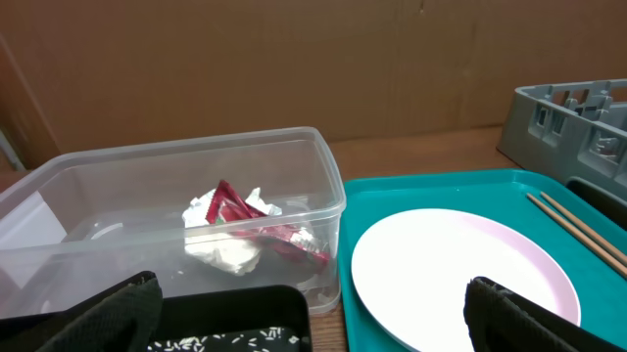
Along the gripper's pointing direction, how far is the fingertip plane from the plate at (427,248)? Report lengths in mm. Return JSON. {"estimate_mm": 197}
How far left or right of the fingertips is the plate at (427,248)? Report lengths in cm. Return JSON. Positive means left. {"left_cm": -12.0}
